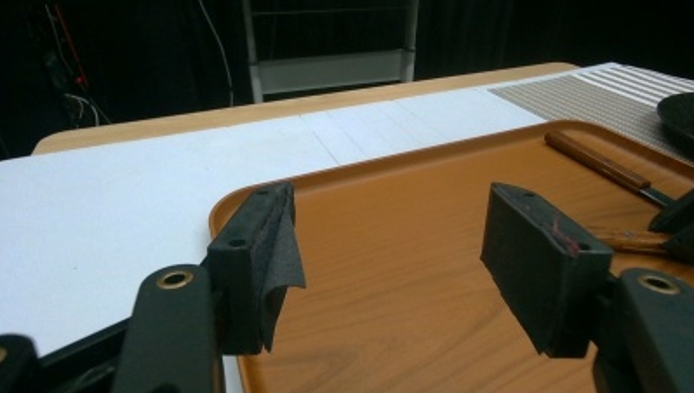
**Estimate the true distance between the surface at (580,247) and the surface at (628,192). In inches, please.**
11.4 inches

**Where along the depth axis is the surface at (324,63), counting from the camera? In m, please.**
1.709 meters

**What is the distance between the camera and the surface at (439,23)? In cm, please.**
168.6 centimeters

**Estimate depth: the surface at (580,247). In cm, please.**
7.1 centimeters

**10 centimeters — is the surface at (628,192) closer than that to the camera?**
no

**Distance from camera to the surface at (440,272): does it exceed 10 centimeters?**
yes

